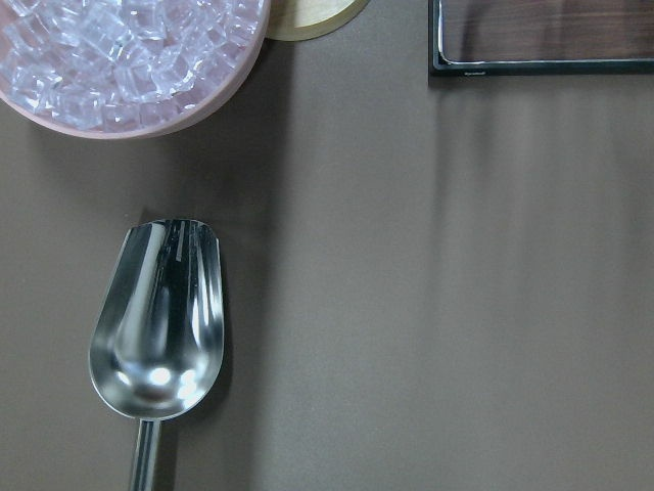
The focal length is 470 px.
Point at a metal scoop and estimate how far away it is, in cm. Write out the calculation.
Location: (158, 322)
Endpoints: (94, 332), (219, 374)
Apparent span = √((219 - 94)² + (374 - 332)²) = 132 px
Real span ≈ 9.8 cm
Distance = focal length · real span / apparent span = 470 · 9.8 / 132 = 34.9 cm
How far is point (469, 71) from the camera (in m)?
0.365
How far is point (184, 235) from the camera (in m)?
0.370
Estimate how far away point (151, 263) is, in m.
0.361
